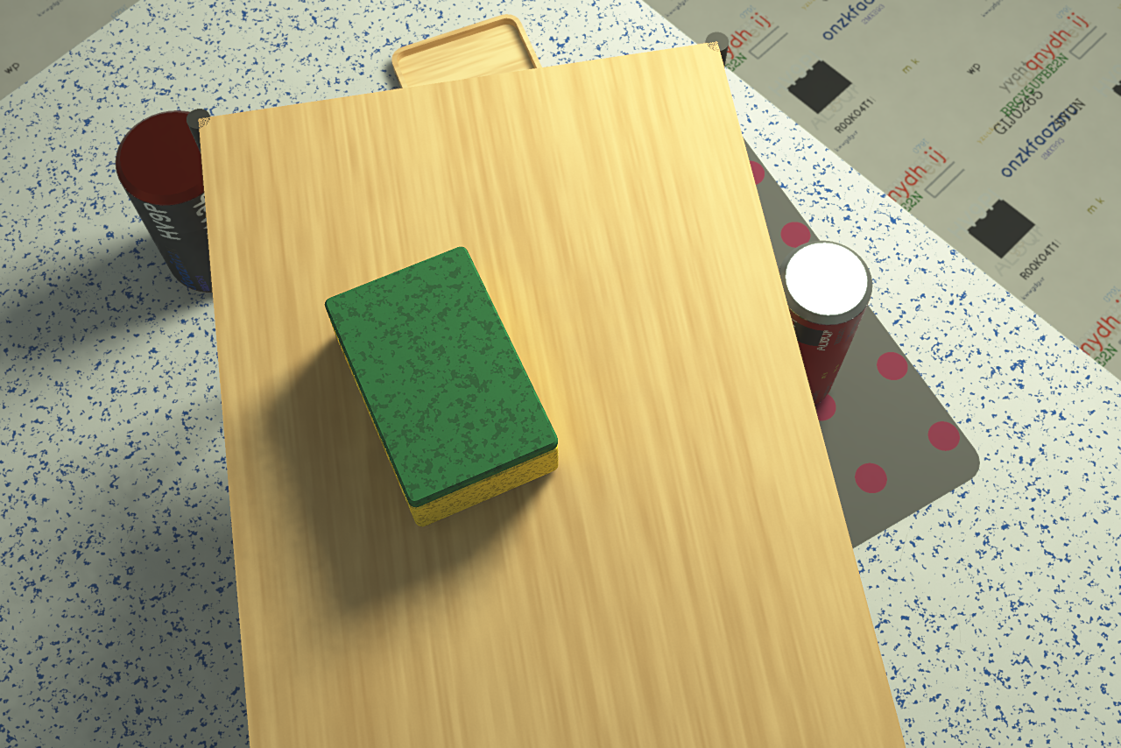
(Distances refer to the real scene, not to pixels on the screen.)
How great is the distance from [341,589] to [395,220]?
171 millimetres

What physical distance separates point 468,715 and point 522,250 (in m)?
0.20

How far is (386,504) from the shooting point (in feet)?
1.88

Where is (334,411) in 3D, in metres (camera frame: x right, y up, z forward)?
(-0.096, -0.016, 0.591)

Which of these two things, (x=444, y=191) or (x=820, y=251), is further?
(x=820, y=251)

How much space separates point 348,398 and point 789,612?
204 mm

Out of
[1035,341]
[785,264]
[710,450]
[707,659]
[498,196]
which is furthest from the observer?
[1035,341]

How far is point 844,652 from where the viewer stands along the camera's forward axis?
0.55m

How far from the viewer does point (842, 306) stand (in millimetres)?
769

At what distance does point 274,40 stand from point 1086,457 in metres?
0.63

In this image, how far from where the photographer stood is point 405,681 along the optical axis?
0.55m

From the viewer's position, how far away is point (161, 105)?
987 millimetres

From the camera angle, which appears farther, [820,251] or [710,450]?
[820,251]

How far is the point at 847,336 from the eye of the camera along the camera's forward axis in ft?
2.61

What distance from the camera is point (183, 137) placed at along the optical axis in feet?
2.73

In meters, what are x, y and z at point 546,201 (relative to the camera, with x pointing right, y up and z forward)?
(-0.006, 0.079, 0.631)

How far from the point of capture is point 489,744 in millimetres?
535
